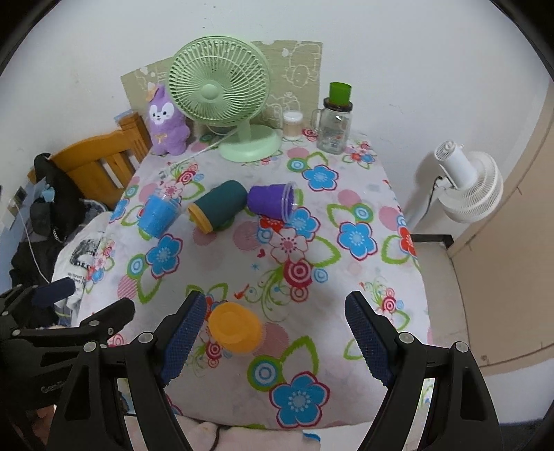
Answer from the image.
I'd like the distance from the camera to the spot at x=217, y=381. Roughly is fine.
roughly 265 mm
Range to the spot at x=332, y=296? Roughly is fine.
roughly 334 mm
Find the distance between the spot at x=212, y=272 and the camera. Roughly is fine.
roughly 367 mm
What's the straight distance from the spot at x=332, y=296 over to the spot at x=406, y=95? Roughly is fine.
roughly 646 mm
